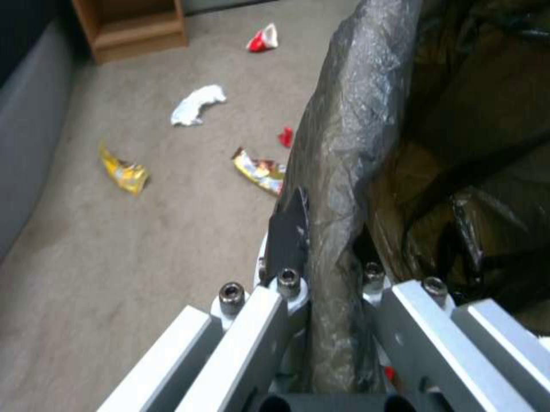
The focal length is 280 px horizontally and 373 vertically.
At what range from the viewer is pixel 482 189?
23.2cm

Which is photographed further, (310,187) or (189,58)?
(189,58)

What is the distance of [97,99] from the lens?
1048 millimetres

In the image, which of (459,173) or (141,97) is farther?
(141,97)

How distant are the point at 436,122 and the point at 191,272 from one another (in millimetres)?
515

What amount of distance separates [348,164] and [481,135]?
169 mm

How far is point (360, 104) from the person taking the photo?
11.5 centimetres

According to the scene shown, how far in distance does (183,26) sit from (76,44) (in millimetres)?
434

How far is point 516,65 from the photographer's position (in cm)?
18.4

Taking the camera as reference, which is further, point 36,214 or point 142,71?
point 142,71

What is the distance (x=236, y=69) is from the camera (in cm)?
111.1

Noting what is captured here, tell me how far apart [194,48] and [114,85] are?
1.140 feet

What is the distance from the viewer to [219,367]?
0.238 ft

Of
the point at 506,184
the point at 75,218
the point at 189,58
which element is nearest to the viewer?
the point at 506,184

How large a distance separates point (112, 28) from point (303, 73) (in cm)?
86.7

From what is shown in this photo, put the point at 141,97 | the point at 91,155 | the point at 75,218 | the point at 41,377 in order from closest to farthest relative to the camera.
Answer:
the point at 41,377
the point at 75,218
the point at 91,155
the point at 141,97

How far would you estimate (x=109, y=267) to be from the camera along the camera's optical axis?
0.635 m

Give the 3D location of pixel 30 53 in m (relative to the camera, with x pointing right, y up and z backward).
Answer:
(-0.717, 0.351, -0.822)

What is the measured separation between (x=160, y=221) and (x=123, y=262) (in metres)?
0.110

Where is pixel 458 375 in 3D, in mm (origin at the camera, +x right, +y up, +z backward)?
(43, -29, -66)

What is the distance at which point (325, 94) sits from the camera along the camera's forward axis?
13.3 centimetres

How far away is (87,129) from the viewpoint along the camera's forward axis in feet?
3.096

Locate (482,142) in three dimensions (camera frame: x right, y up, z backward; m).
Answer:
(0.159, 0.040, -0.216)
